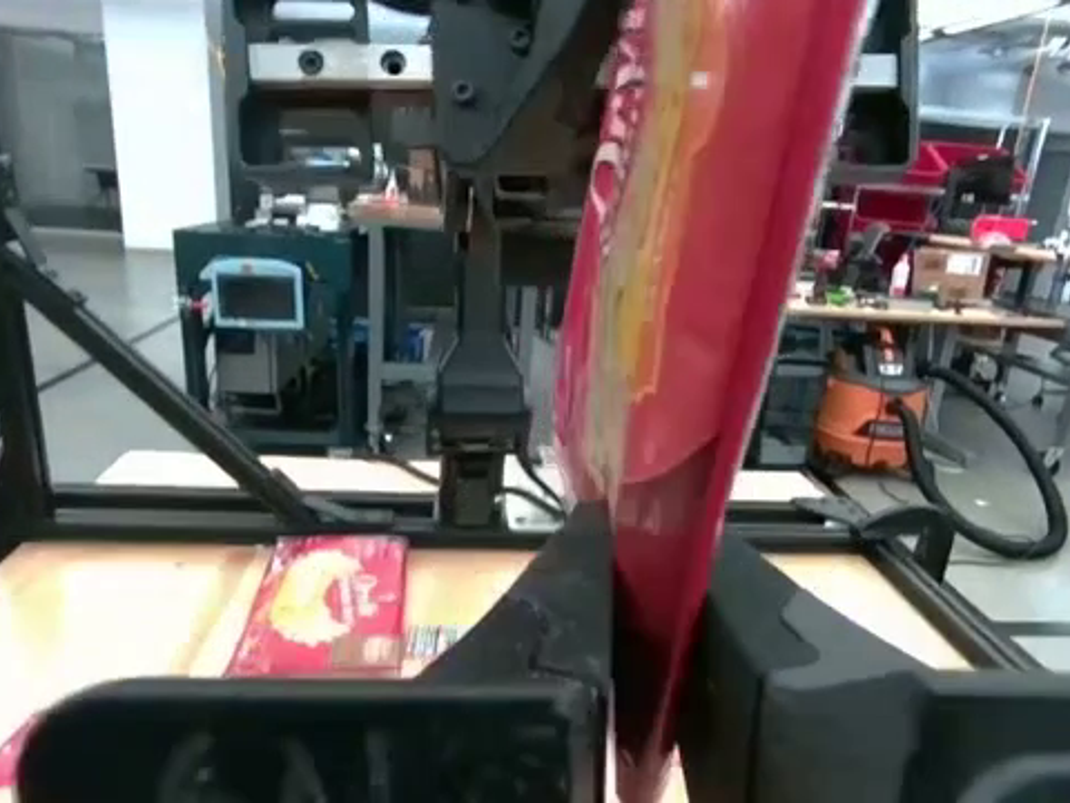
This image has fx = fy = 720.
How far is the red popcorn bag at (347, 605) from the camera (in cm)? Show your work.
Physical span ≈ 10.0 cm
Endpoints: (253, 605), (402, 605)
Span in the image = 402 - 253 = 149 px
Distance = focal length * physical span / span in the image = 720 * 10.0 / 149 = 48.3 cm
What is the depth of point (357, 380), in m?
2.783
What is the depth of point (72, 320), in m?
0.512
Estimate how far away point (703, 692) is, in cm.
7.3
